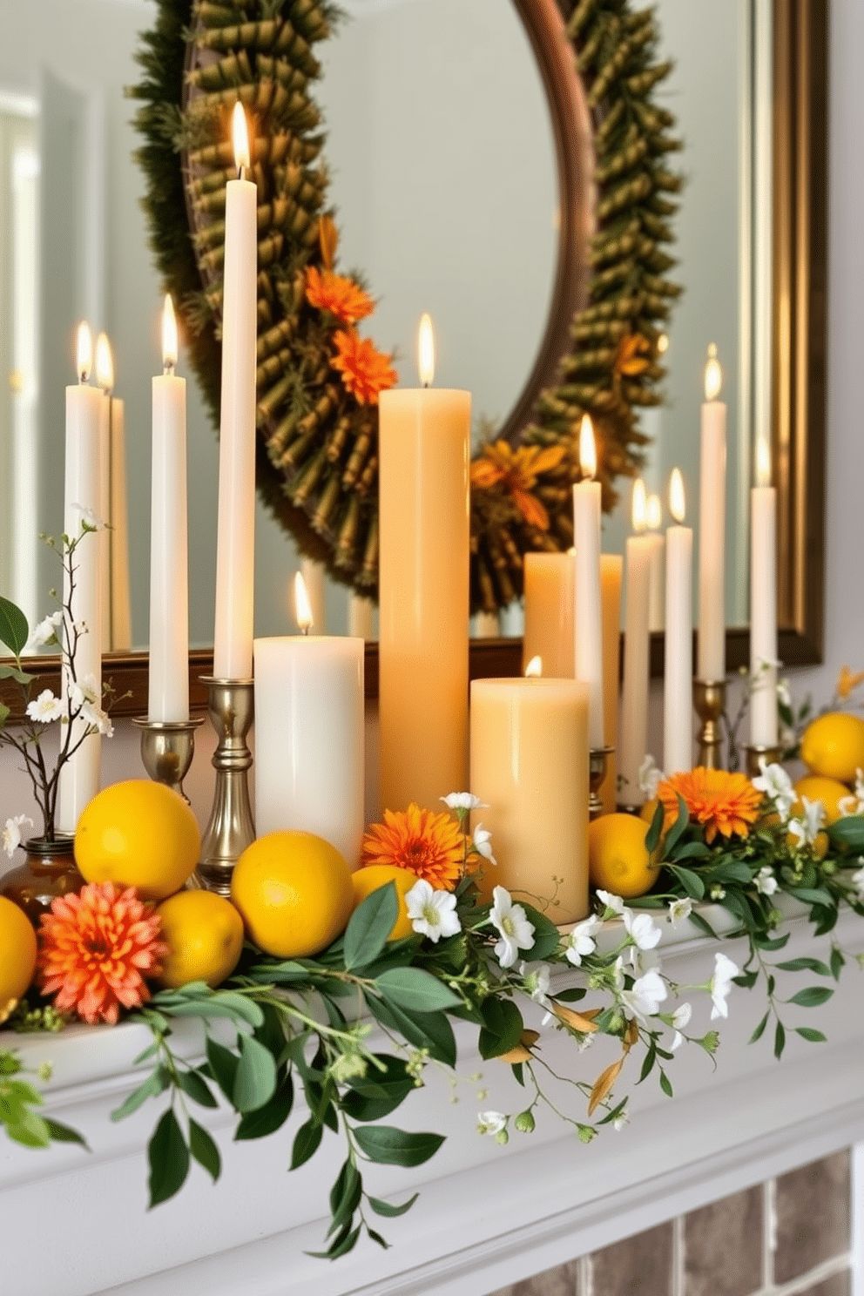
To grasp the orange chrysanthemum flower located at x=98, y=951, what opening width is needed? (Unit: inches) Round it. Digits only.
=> 3
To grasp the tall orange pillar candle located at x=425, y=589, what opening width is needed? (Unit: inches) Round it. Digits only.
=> 2
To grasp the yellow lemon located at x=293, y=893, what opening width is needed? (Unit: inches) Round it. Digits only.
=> 3
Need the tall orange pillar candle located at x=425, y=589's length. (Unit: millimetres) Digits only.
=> 322
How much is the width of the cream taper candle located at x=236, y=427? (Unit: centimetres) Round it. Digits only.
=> 2
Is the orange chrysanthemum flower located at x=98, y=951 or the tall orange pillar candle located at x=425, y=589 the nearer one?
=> orange chrysanthemum flower
